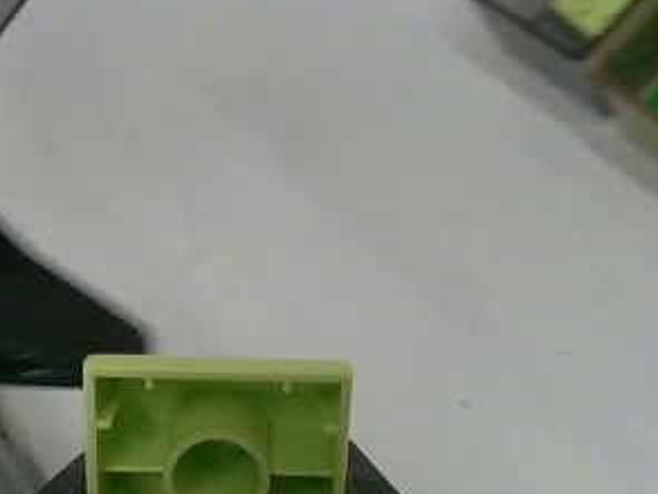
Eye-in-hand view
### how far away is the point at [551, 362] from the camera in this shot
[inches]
15.7

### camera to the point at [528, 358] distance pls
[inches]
16.0

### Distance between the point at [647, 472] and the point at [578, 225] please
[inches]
4.5

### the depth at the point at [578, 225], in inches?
16.4

